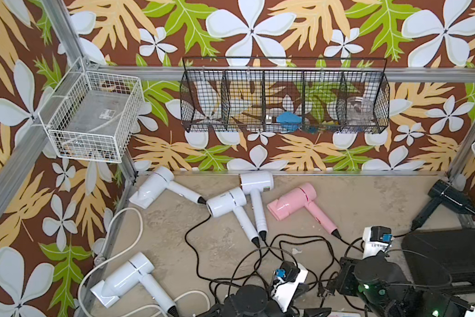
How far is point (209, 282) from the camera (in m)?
0.95
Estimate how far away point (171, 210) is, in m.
1.13
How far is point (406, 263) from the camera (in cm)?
100.0
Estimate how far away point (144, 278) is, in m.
0.93
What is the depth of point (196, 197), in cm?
113.0
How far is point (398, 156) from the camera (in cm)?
121.5
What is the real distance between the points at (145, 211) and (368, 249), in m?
0.77
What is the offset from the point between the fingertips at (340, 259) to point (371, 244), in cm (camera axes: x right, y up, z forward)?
4.3, 4.3, -9.2
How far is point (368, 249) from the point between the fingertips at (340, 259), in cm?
11.0
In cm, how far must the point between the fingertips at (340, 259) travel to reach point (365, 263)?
19.2
